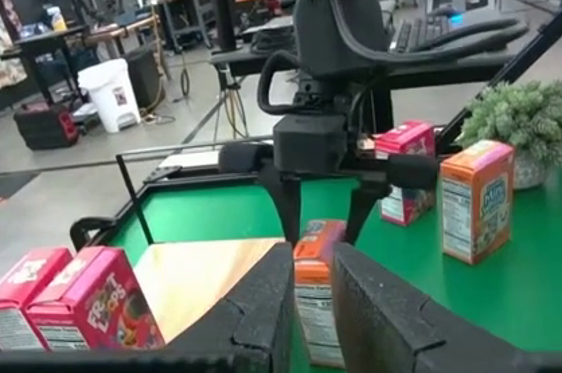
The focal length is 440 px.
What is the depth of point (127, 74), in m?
4.34
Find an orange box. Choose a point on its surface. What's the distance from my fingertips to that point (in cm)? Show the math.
Where the fingertips would meet: at (313, 261), depth ≈ 11.0 cm
Orange box: at (476, 172), depth ≈ 44.4 cm
Ahead = object depth − fingertip depth = 44.4 − 11.0 = 33.4 cm
Right of the fingertips ≈ 19.8 cm
Down from the fingertips ≈ -3.2 cm
Total distance = √(ahead² + right² + down²) = √(33.4² + 19.8² + (-3.2)²) = 39.0 cm
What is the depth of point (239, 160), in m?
0.39
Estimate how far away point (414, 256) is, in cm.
53.2
